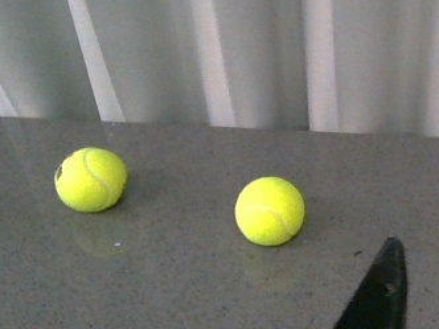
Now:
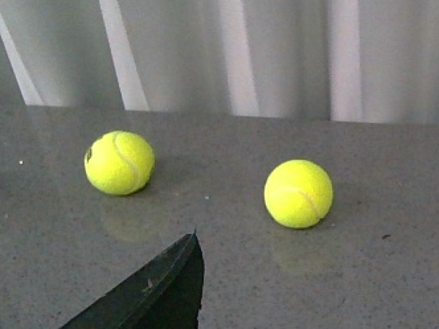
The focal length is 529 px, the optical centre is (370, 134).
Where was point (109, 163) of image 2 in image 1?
[79, 180]
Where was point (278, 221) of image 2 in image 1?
[249, 239]
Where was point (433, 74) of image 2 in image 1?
[410, 84]
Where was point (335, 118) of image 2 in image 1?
[312, 128]
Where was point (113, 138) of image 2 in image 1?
[83, 155]
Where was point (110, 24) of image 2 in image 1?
[83, 36]
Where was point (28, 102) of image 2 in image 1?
[3, 114]
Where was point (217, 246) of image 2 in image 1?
[188, 265]
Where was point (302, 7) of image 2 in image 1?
[276, 18]
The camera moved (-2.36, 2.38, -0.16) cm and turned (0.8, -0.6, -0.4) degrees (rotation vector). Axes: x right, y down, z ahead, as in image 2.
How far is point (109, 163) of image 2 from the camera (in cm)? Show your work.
Match in image 1: (79, 180)
Lens distortion: small
Without the rotation = (79, 180) rotated by (-0.8, 0.6, 0.4) degrees = (85, 185)
Shift in x = 85 - 109 = -24 px
Pixels from centre = 85 - 370 = -285 px
Depth = (focal length * move right - pixels from centre * move ahead) / shift = (529 * (-2.36) - (-285) * (-0.16)) / (-24) = (-1248.44 - 45.6) / (-24) = -1294.04 / (-24) = 53.9 cm
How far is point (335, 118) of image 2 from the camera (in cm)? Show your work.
Match in image 1: (312, 128)
Lens distortion: small
Without the rotation = (312, 128) rotated by (-0.8, 0.6, 0.4) degrees = (318, 135)
Shift in x = 318 - 335 = -17 px
Pixels from centre = 318 - 370 = -52 px
Depth = (focal length * move right - pixels from centre * move ahead) / shift = (529 * (-2.36) - (-52) * (-0.16)) / (-17) = (-1248.44 - 8.32) / (-17) = -1256.76 / (-17) = 73.9 cm
